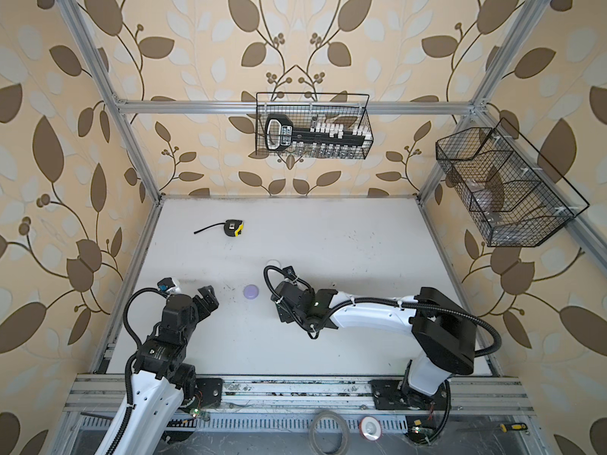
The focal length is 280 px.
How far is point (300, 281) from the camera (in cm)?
76.2
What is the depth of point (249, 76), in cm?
87.1
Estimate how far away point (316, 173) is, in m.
1.159
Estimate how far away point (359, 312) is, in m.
0.546
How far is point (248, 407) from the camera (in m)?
0.736
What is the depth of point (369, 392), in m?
0.767
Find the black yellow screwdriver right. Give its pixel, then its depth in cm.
(515, 426), 69.4 cm
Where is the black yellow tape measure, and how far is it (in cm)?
(231, 228), 108.0 cm
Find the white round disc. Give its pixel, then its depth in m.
(370, 428), 0.700 m
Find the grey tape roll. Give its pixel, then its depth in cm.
(316, 419), 72.7 cm
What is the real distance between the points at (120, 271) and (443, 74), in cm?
124.9
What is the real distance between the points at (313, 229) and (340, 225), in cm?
12.1
